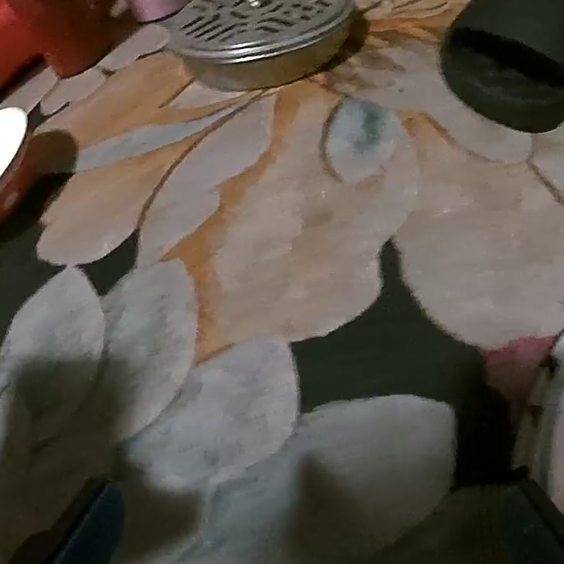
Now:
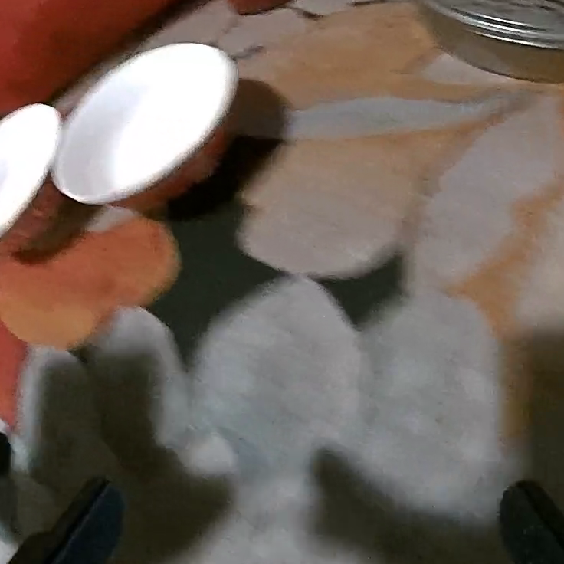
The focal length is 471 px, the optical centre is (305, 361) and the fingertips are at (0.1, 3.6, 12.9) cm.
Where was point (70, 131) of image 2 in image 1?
out of view
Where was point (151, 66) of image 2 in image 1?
out of view
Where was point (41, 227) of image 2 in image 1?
out of view
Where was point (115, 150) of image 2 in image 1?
out of view
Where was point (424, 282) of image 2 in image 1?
[147, 255]
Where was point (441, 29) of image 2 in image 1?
[192, 65]
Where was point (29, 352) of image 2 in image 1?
out of view
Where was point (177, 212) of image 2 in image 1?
[0, 236]
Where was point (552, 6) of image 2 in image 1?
[271, 25]
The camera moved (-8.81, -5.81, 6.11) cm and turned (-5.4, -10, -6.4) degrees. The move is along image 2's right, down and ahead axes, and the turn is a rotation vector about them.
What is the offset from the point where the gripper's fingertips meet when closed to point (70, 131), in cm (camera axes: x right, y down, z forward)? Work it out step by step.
Match in image 1: out of view, so can't triangulate
Depth ≈ 22.8 cm
Right of the camera ≈ -13.8 cm
Down from the camera ≈ -13.5 cm
From the fingertips = (right, down, depth) - fingertips = (-13.8, -13.5, 22.8) - (0.1, 3.6, 12.9) = (-13.9, -17.1, 9.9) cm
If I closed now, would that point be between the fingertips? no
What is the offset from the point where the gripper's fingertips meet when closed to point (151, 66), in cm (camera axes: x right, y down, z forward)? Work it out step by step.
Match in image 1: out of view, so can't triangulate
Depth ≈ 22.8 cm
Right of the camera ≈ -9.1 cm
Down from the camera ≈ -17.4 cm
From the fingertips = (right, down, depth) - fingertips = (-9.1, -17.4, 22.8) - (0.1, 3.6, 12.9) = (-9.2, -21.0, 9.9) cm
If I closed now, would that point be between the fingertips? no
